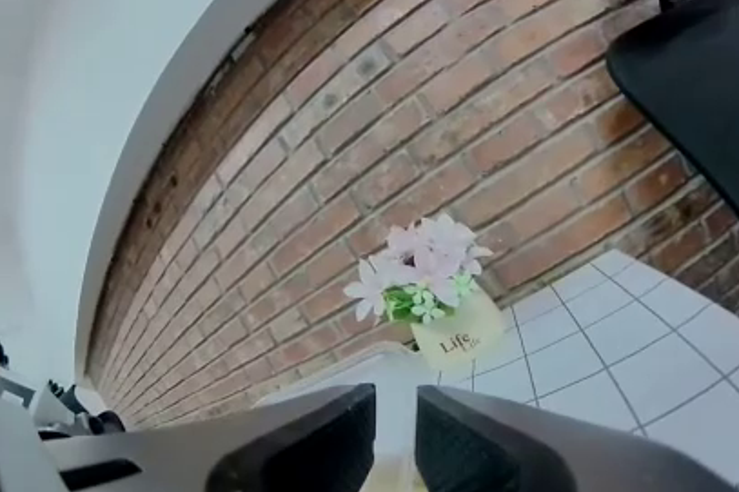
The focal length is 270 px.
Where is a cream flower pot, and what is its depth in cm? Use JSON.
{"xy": [460, 329], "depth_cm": 33.5}
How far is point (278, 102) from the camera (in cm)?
46.2
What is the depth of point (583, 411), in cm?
17.3
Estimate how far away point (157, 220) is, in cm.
64.6
